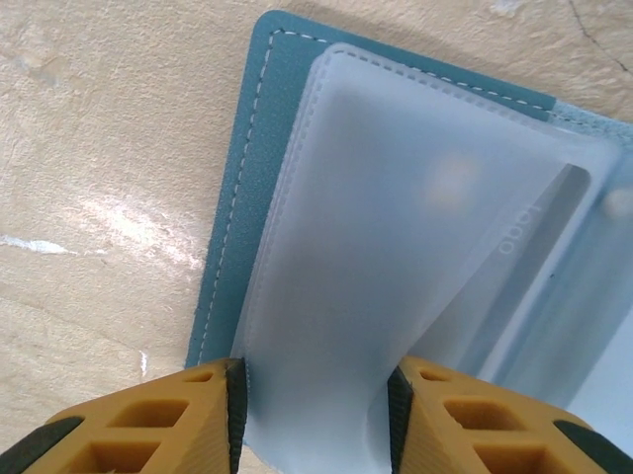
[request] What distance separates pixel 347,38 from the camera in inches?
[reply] 3.0
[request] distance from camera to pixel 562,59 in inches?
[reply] 3.0
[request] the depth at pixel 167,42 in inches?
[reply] 3.2
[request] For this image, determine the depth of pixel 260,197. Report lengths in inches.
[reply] 3.4
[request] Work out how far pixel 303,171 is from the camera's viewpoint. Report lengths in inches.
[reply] 3.2
